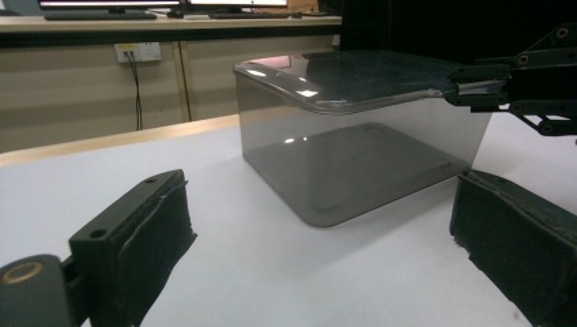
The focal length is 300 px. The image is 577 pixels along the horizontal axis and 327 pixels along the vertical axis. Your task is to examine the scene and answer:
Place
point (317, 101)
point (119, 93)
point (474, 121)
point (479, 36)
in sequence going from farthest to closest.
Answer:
point (119, 93), point (479, 36), point (474, 121), point (317, 101)

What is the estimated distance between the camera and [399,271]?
201 millimetres

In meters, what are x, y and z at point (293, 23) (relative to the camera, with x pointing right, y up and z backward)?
(0.024, 0.588, -1.239)

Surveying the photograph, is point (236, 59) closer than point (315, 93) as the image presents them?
No

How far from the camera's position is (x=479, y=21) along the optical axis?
3.745 feet

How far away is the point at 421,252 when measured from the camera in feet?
0.71

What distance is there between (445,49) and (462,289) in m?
1.36

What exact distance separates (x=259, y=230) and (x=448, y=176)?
20.5cm

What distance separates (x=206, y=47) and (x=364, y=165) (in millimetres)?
1388

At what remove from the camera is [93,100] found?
1.24m

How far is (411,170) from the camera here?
0.860ft

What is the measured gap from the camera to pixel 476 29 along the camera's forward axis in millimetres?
1158

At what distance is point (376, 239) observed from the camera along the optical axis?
0.747ft

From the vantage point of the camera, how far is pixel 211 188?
0.28 metres

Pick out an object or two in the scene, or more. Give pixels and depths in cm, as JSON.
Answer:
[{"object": "lid", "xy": [340, 75], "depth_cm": 25.3}, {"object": "box", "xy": [354, 156], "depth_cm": 21.6}]

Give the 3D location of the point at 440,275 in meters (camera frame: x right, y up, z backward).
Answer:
(0.103, -0.076, -0.198)

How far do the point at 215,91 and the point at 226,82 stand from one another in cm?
7.7

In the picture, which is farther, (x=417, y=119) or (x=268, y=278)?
(x=417, y=119)
